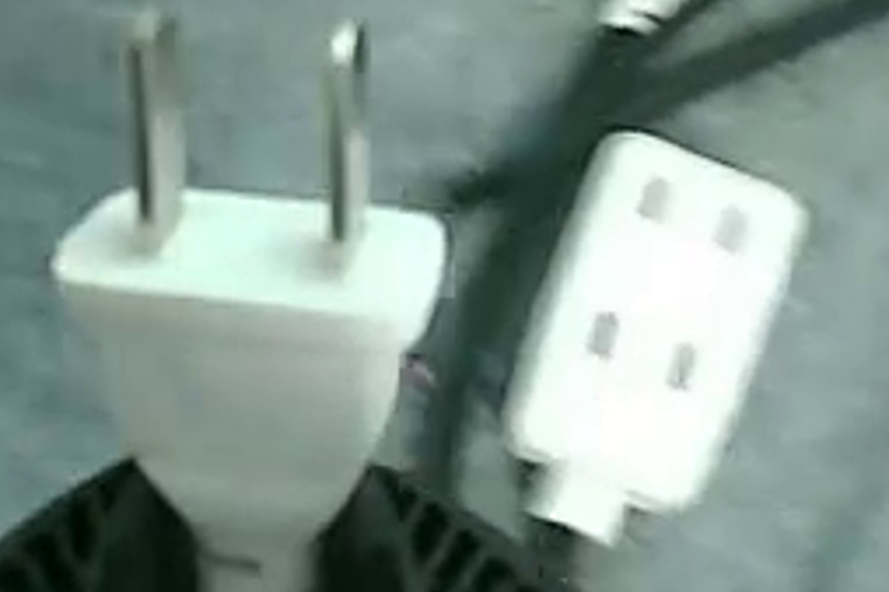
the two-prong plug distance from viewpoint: 10.0 centimetres
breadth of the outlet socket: 3.2 centimetres
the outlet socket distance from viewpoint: 22.5 centimetres
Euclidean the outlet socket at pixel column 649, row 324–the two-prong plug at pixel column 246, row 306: 13.4 centimetres
